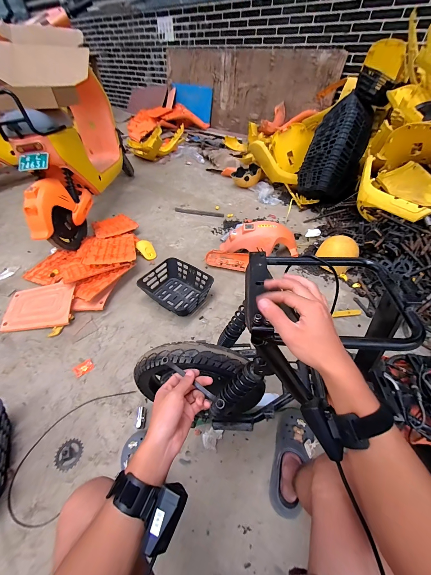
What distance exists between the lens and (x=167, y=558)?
0.633 meters

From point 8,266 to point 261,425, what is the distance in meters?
1.679

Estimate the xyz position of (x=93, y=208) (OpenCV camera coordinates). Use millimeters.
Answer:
(-950, -616, 1840)

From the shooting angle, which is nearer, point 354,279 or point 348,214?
point 354,279

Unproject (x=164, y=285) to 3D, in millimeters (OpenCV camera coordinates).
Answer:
(-284, -13, 1305)

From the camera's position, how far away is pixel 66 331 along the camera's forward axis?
1.134 metres

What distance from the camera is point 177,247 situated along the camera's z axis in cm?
155.4

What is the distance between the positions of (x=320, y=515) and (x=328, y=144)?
1924 millimetres

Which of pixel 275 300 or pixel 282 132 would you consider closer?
pixel 275 300

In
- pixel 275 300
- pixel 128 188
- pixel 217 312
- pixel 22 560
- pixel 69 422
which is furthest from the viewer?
pixel 128 188

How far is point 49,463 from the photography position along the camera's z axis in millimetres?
775

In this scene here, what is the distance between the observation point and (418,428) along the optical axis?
570mm

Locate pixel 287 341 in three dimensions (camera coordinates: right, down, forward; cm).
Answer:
(9.4, 7.0, 30.6)

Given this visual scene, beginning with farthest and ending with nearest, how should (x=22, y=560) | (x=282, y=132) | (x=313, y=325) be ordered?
(x=282, y=132) → (x=22, y=560) → (x=313, y=325)

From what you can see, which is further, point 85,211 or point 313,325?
point 85,211

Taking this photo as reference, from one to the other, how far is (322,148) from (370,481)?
191.3 cm

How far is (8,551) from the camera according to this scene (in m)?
0.644

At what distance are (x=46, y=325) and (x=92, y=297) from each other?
0.253m

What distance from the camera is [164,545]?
0.292 metres

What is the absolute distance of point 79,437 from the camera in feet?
2.707

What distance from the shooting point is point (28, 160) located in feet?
4.144

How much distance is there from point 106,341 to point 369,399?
3.495ft

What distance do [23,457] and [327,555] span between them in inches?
37.33
